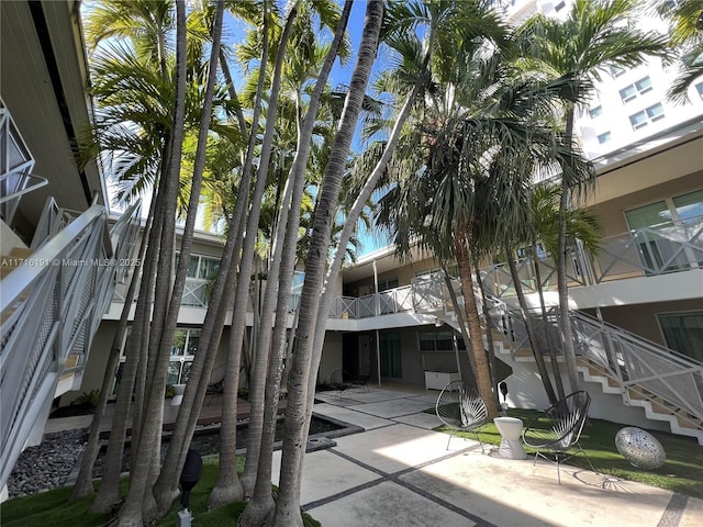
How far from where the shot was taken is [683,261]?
237 inches

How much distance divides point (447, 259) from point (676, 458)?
4744 millimetres

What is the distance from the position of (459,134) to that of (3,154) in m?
6.68

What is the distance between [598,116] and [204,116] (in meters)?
16.4

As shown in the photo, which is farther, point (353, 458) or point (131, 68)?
point (353, 458)

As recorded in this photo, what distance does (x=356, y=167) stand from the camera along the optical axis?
23.4 feet

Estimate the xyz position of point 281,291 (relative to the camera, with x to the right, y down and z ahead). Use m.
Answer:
(-0.68, 0.27, 2.93)

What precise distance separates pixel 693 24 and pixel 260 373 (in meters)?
9.88

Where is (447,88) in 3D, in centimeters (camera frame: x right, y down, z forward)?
(218, -397, 684)

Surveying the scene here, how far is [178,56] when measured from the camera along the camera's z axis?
323cm

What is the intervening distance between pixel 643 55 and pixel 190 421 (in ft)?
34.0

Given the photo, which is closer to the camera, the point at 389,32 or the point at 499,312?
the point at 389,32

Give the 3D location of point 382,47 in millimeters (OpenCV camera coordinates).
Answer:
(555, -3823, 5344)

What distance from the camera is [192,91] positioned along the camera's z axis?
3645mm

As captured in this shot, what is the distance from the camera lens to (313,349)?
2707mm

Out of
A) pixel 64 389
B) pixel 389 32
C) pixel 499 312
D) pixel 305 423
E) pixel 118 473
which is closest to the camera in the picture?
pixel 305 423

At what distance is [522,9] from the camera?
17.6 m

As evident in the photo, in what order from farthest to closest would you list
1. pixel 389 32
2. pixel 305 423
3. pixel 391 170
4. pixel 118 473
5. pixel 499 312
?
pixel 499 312 → pixel 391 170 → pixel 389 32 → pixel 118 473 → pixel 305 423

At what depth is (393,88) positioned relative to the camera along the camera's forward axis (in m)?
5.71

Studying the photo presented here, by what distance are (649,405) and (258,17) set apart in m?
9.58

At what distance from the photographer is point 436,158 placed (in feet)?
21.1

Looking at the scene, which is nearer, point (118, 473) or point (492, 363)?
point (118, 473)

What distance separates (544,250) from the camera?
8.45m
